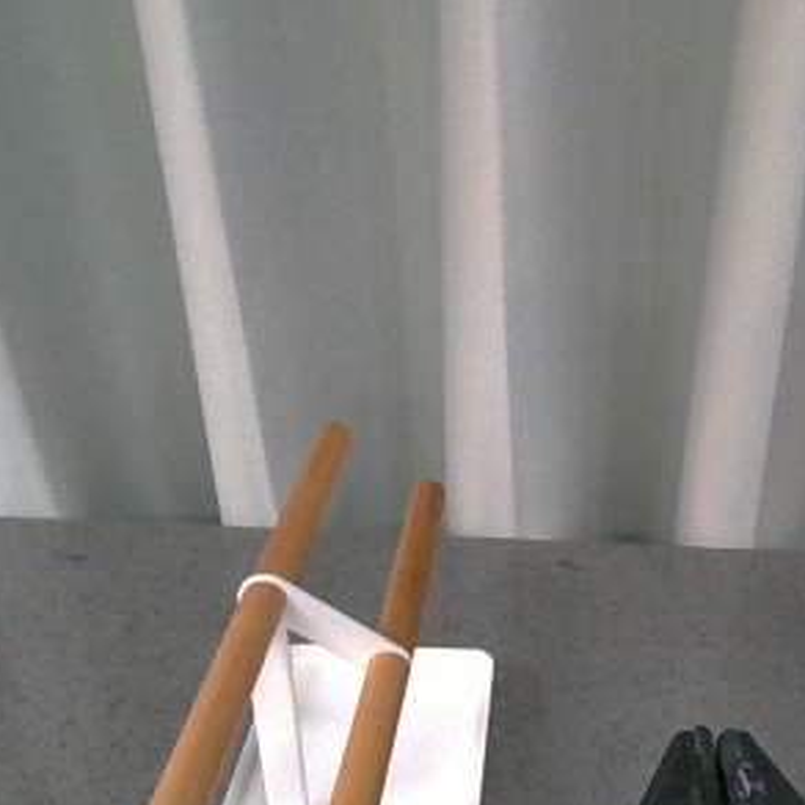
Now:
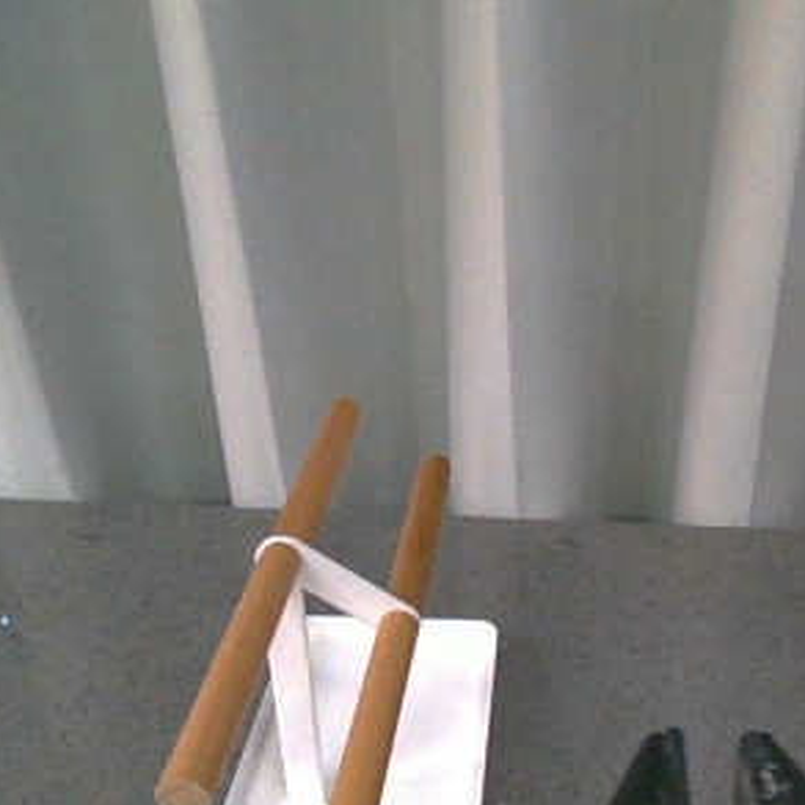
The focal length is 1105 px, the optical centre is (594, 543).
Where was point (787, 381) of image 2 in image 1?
[794, 400]
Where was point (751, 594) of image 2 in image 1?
[756, 620]
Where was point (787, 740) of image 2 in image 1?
[793, 778]
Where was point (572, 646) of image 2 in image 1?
[570, 676]
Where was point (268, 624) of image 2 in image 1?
[249, 671]
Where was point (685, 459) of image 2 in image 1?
[688, 478]
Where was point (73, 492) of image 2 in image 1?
[56, 509]
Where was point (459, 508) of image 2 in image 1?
[454, 528]
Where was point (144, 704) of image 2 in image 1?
[125, 738]
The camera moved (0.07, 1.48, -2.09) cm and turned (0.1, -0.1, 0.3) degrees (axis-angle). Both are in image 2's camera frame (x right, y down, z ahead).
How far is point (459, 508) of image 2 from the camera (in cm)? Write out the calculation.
In image 1: (454, 528)
Lens distortion: small
With the camera's turn undone = (454, 528) rotated by (-0.1, 0.1, -0.3) degrees = (456, 531)
Disparity in y = 531 - 508 = 23 px
Pixels from centre = 531 - 543 = -12 px
Depth = (focal length * move down - pixels from centre * move ahead) / disparity = (1105 * 1.48 - (-12) * (-2.09)) / 23 = (1635.4 - 25.08) / 23 = 1610.32 / 23 = 70.0 cm
